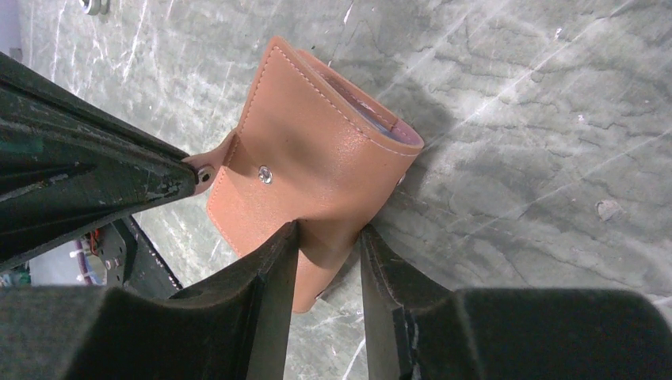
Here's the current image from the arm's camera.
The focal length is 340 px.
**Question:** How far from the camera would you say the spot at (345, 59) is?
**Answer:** 14.7 centimeters.

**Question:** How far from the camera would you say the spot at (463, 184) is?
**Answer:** 12.5 centimeters.

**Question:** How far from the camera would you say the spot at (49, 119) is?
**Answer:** 9.0 centimeters.

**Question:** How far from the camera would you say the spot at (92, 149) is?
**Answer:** 10.0 centimeters.

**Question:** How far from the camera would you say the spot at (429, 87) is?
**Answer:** 12.6 centimeters.

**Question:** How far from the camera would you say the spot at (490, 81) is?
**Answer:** 11.3 centimeters.

